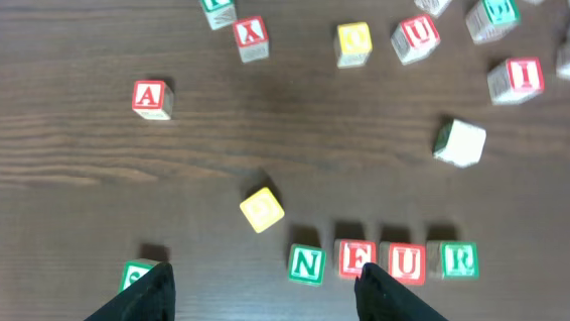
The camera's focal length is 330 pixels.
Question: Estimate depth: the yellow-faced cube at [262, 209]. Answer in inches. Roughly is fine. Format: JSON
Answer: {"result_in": 11}

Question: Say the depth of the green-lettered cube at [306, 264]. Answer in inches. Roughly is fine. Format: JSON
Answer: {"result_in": 11}

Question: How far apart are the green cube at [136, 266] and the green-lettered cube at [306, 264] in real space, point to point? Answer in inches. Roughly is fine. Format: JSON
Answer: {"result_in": 6}

